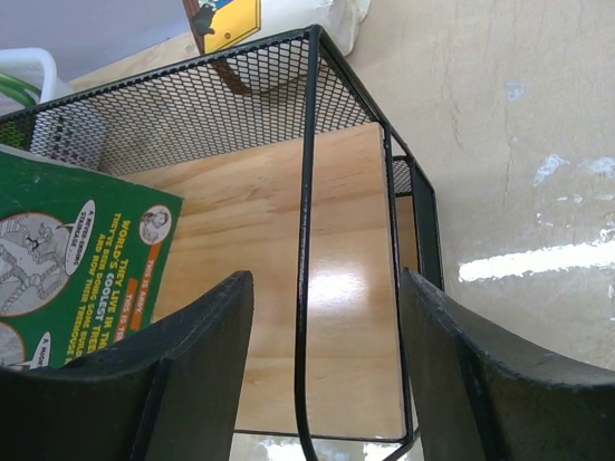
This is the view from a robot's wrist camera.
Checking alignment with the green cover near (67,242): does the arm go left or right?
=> That's left.
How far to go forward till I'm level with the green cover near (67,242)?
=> Roughly 1.5 inches ahead of the tips.
